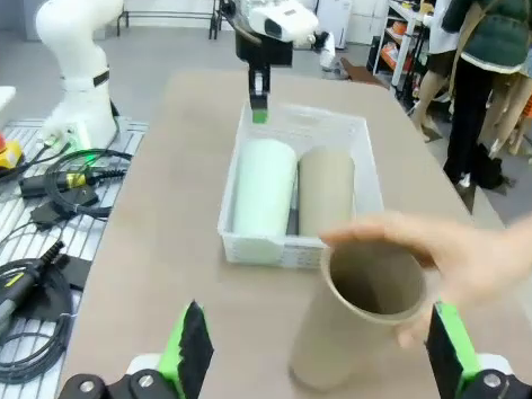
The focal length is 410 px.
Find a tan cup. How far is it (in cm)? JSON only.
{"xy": [326, 168], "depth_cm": 56.4}
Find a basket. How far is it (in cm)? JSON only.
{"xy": [306, 129], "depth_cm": 69.0}
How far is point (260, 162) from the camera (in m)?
0.545
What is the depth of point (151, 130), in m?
0.751
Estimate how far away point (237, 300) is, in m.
0.478
